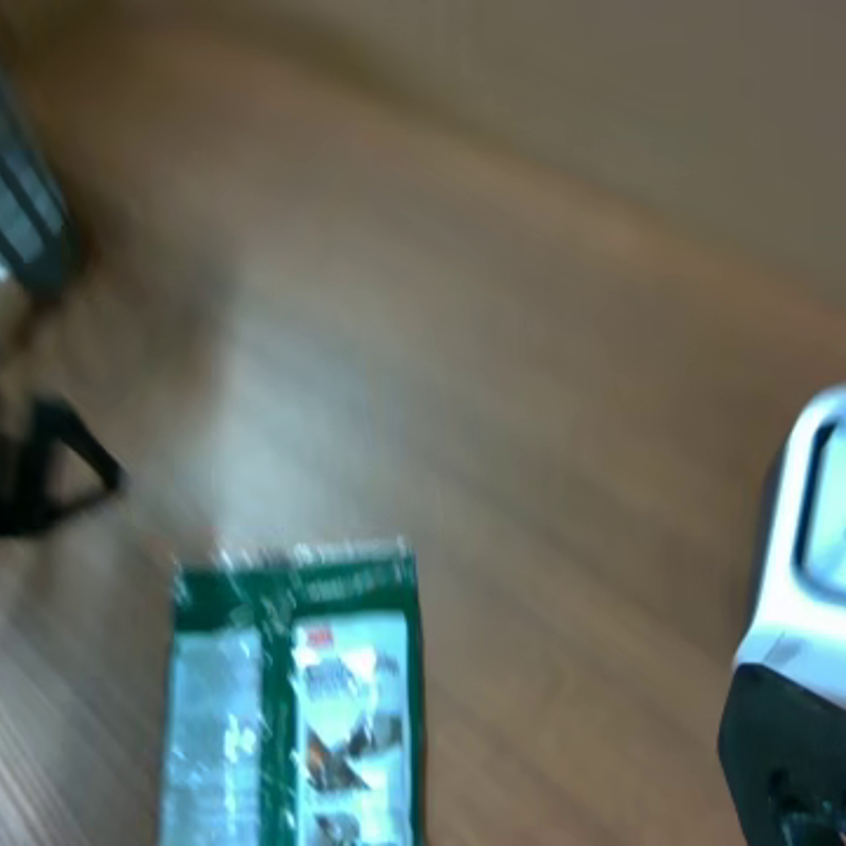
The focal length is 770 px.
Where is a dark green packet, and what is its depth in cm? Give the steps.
Position in the image: (297, 654)
Edge pixels: (170, 694), (421, 694)
Span in pixels = 421 - 170 = 251 px
True span ≈ 13.8 cm
Depth = focal length * true span / span in pixels = 770 * 13.8 / 251 = 42.3 cm
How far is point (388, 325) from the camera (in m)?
0.523
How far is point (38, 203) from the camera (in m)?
0.551
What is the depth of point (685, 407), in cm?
45.3
